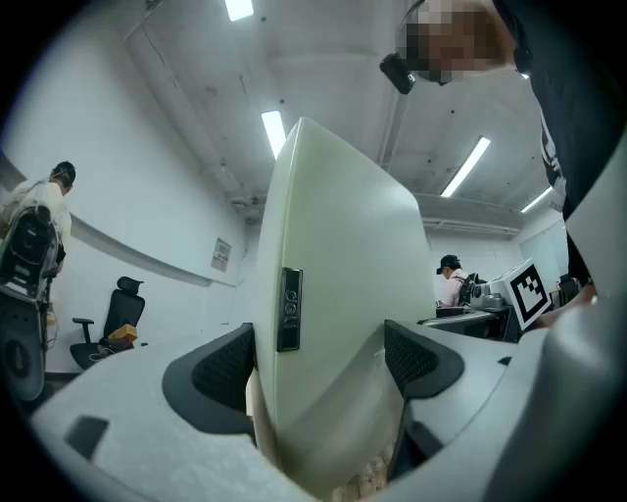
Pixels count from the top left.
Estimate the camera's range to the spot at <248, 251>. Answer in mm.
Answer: 3205 mm
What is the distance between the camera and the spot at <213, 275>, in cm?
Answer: 223.8 cm
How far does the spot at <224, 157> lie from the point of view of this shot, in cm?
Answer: 189.7 cm
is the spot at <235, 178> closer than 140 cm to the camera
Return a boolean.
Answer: false
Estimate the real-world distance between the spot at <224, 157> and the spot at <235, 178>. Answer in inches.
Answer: 15.4 in
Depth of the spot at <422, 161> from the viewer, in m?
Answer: 2.252 m
